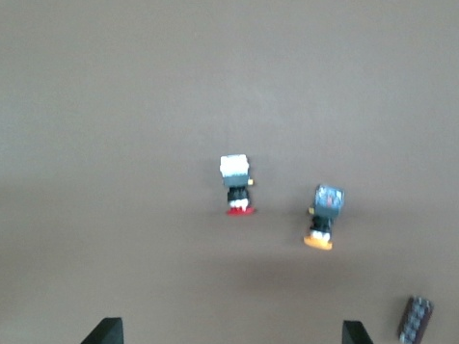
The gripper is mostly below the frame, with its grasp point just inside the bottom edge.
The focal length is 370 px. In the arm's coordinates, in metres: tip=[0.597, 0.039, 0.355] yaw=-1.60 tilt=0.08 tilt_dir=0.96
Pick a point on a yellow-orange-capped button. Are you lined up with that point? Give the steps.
Yellow-orange-capped button: pixel (323, 217)
Where the gripper would land: (268, 218)
Offset right in the picture ≈ 0.073 m
Offset up in the picture ≈ 0.004 m
Picture right, in the arm's axes = (cos(yaw), sin(yaw)) = (cos(-1.60), sin(-1.60)) = (-0.029, -1.000)
Picture up, in the arm's axes = (-sin(yaw), cos(yaw)) = (1.000, -0.029)
Move = offset right * picture right + offset up * picture up = 0.073 * (-0.029, -1.000) + 0.004 * (1.000, -0.029) = (0.002, -0.073) m
Target = tip + move = (0.597, 0.039) + (0.002, -0.073) = (0.599, -0.034) m
Length of the move = sqrt(0.002^2 + (-0.073)^2) = 0.073 m
Lined up (within 0.02 m)? 0.073 >= 0.02, so no
